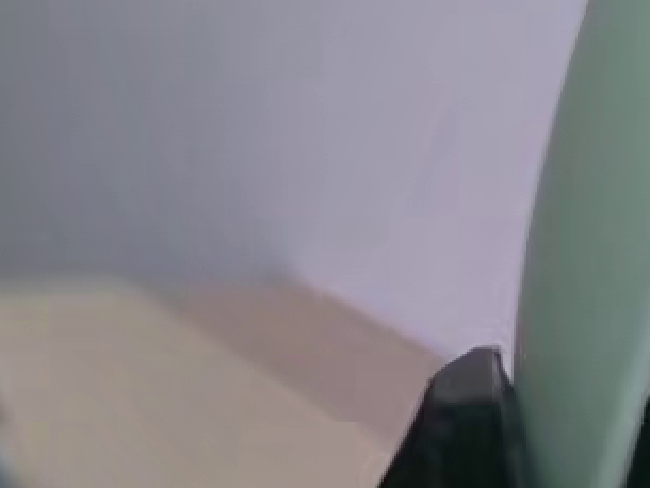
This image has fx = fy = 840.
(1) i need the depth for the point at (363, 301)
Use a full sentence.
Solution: In camera coordinates, the point at (363, 301) has a depth of 32.4 inches.
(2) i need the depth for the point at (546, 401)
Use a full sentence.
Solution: In camera coordinates, the point at (546, 401) has a depth of 2.6 inches.
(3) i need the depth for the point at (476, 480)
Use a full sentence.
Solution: In camera coordinates, the point at (476, 480) has a depth of 2.5 inches.
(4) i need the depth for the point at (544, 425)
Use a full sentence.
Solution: In camera coordinates, the point at (544, 425) has a depth of 2.6 inches.
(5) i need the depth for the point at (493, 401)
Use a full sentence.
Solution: In camera coordinates, the point at (493, 401) has a depth of 2.8 inches.
